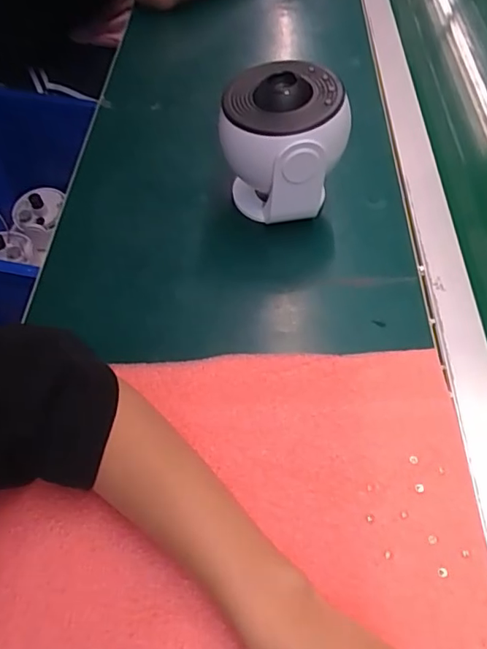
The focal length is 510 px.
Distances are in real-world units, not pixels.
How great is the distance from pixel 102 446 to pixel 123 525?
6.3 cm

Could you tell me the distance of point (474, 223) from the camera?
131.3 cm

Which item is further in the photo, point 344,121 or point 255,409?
point 344,121

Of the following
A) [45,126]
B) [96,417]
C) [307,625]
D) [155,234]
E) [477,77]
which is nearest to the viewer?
[307,625]

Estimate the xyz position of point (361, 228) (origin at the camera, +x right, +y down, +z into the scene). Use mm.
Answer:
(118, -96, 517)

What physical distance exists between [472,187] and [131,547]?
4.152 ft

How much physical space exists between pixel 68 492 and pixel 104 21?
88.6 centimetres

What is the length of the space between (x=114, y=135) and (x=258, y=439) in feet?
1.345

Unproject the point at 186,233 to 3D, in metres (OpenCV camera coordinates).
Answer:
(-0.056, -0.088, 0.501)

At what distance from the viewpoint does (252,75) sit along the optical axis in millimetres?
460

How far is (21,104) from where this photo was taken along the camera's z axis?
3.098 feet

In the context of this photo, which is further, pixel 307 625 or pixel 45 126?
pixel 45 126

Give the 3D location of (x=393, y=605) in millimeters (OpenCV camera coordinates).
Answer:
(89, 167, 295)

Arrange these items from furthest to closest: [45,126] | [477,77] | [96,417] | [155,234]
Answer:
[45,126], [477,77], [155,234], [96,417]

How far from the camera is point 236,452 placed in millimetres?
350

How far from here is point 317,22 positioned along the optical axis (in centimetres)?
75.5

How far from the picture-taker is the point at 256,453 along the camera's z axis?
1.148 feet

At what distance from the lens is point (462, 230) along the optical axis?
133.3 centimetres

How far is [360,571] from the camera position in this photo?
306mm

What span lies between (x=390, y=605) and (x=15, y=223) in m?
0.973

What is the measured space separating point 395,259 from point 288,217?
108 mm

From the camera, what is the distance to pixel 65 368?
1.004 ft

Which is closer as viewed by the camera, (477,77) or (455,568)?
(455,568)
